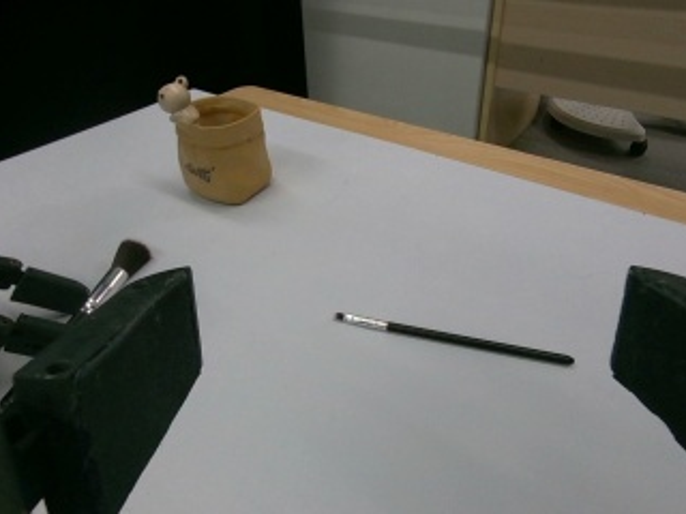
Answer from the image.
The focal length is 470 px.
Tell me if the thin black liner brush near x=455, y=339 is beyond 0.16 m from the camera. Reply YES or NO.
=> YES.
